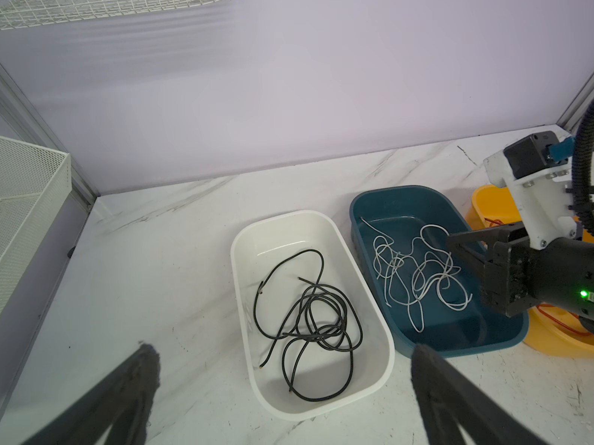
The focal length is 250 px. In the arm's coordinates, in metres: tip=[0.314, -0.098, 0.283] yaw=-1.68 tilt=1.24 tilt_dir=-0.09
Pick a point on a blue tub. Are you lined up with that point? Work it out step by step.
Blue tub: at (474, 330)
Where the gripper would land if lowered vertically: (299, 440)
Gap right in the image ≈ 0.240 m
Gap up in the image ≈ 0.103 m
Image right, in the arm's axes = (cos(yaw), sin(yaw)) = (cos(-1.68), sin(-1.68)) = (-0.109, -0.994)
Image up, in the arm's axes = (-sin(yaw), cos(yaw)) = (0.994, -0.109)
Move = gap right · image right + gap up · image up = 0.240 · (-0.109, -0.994) + 0.103 · (0.994, -0.109) = (0.076, -0.250) m
New position = tip + move = (0.314, -0.098) + (0.076, -0.250) = (0.390, -0.348) m
Distance to move = √(0.076² + (-0.250)²) = 0.261 m
Lined up (within 0.02 m)? 0.261 ≥ 0.02, so no
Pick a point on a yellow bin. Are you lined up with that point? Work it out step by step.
Yellow bin: at (557, 336)
Where the gripper would land if lowered vertically: (299, 440)
Gap right in the image ≈ 0.289 m
Gap up in the image ≈ 0.074 m
Image right, in the arm's axes = (cos(yaw), sin(yaw)) = (cos(-1.68), sin(-1.68)) = (-0.109, -0.994)
Image up, in the arm's axes = (-sin(yaw), cos(yaw)) = (0.994, -0.109)
Move = gap right · image right + gap up · image up = 0.289 · (-0.109, -0.994) + 0.074 · (0.994, -0.109) = (0.042, -0.295) m
New position = tip + move = (0.314, -0.098) + (0.042, -0.295) = (0.356, -0.393) m
Distance to move = √(0.042² + (-0.295)²) = 0.298 m
Lined up (within 0.02 m)? 0.298 ≥ 0.02, so no
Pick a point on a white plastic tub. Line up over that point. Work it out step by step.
White plastic tub: at (277, 236)
Where the gripper would land if lowered vertically: (299, 440)
Gap right in the image ≈ -0.026 m
Gap up in the image ≈ 0.243 m
Image right, in the arm's axes = (cos(yaw), sin(yaw)) = (cos(-1.68), sin(-1.68)) = (-0.109, -0.994)
Image up, in the arm's axes = (-sin(yaw), cos(yaw)) = (0.994, -0.109)
Move = gap right · image right + gap up · image up = -0.026 · (-0.109, -0.994) + 0.243 · (0.994, -0.109) = (0.244, -0.001) m
New position = tip + move = (0.314, -0.098) + (0.244, -0.001) = (0.558, -0.099) m
Distance to move = √(0.244² + (-0.001)²) = 0.244 m
Already lined up (within 0.02 m)? 0.244 ≥ 0.02, so no
